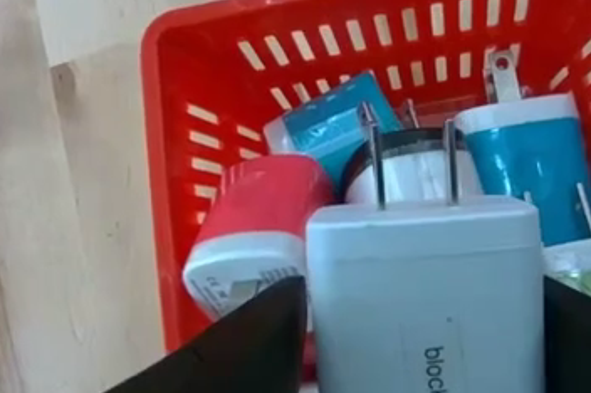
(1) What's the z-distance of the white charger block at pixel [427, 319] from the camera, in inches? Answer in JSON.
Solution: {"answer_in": 3.4}
